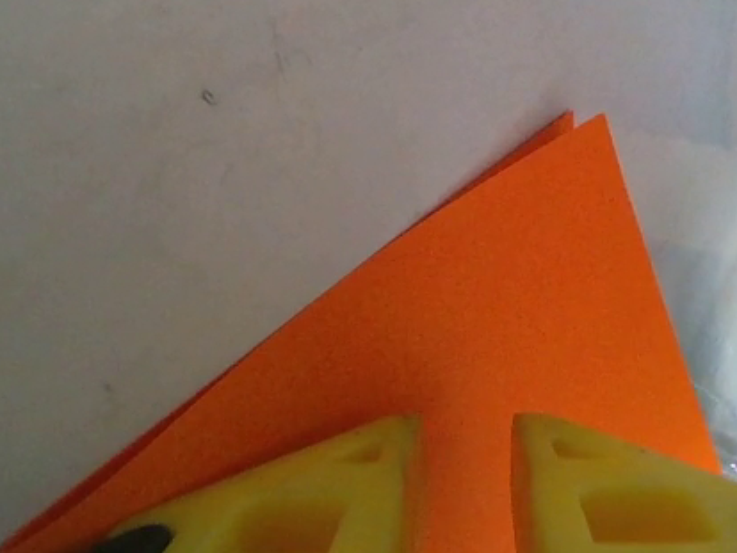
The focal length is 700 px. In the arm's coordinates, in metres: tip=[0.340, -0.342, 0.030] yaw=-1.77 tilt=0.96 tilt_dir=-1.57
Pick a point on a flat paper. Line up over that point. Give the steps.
Flat paper: at (486, 315)
Spot straight below the gripper: (408, 424)
Error right in the image ~ 0.020 m
Error up in the image ~ 0.009 m
Image right, in the arm's axes = (cos(yaw), sin(yaw)) = (cos(-1.77), sin(-1.77)) = (-0.198, -0.980)
Image up, in the arm's axes = (-sin(yaw), cos(yaw)) = (0.980, -0.198)
Move = error right * image right + error up * image up = 0.020 * (-0.198, -0.980) + 0.009 * (0.980, -0.198) = (0.005, -0.021) m
Target = tip + move = (0.340, -0.342) + (0.005, -0.021) = (0.345, -0.363) m
Length of the move = sqrt(0.005**2 + (-0.021)**2) = 0.022 m
Lined up before moving (within 0.02 m)? 0.022 >= 0.02, so no
